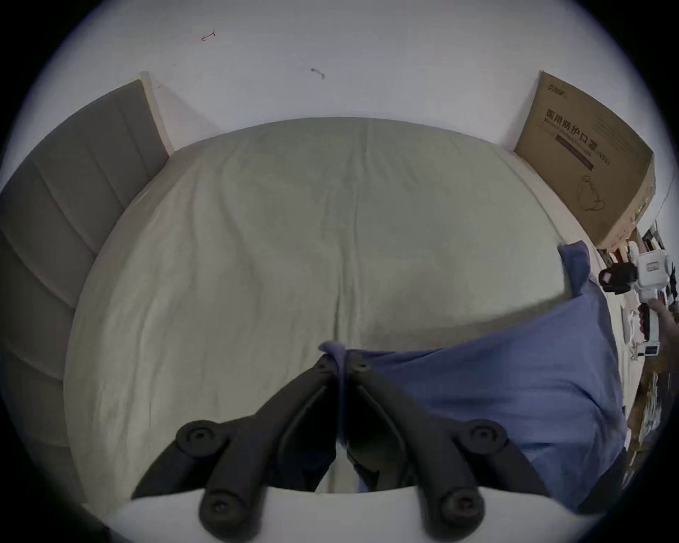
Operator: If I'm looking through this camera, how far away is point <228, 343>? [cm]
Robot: It's about 16.7 centimetres away.
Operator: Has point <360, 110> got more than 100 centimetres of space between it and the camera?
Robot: No
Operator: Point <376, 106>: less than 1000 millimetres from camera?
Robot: Yes
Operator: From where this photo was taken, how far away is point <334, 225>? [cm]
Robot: 25.0 centimetres from the camera.
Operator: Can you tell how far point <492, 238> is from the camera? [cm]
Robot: Roughly 25.0 centimetres.
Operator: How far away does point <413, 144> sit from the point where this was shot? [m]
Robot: 0.427 metres or so.
